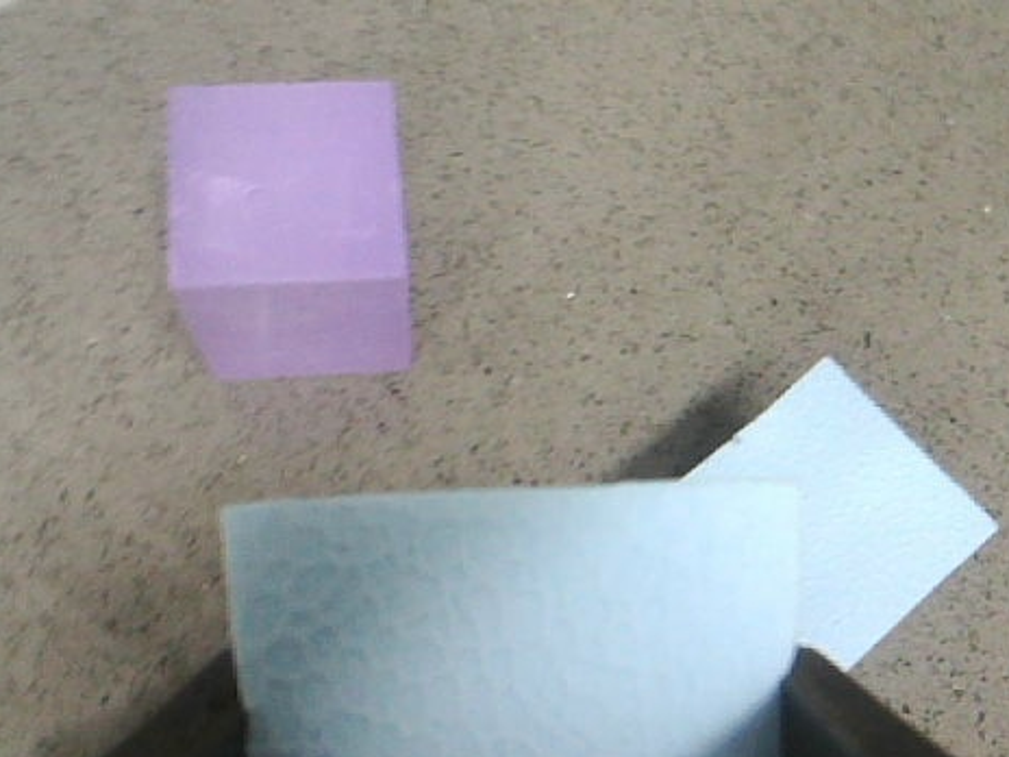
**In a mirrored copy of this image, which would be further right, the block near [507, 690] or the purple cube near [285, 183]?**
the purple cube

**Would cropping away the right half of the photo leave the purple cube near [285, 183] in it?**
yes

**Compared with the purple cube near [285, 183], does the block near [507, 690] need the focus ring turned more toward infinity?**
no

